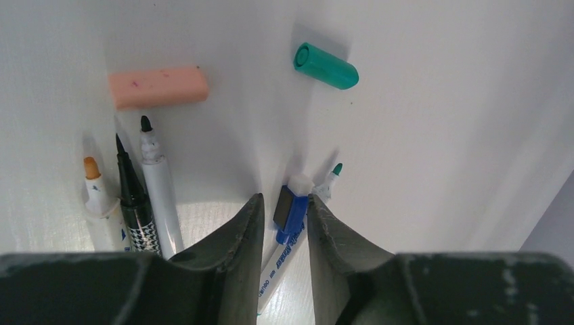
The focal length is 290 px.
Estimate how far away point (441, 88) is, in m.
0.189
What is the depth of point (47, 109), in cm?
8.9
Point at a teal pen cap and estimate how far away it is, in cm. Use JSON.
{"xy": [315, 62], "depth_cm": 12.1}
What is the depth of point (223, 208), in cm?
14.3
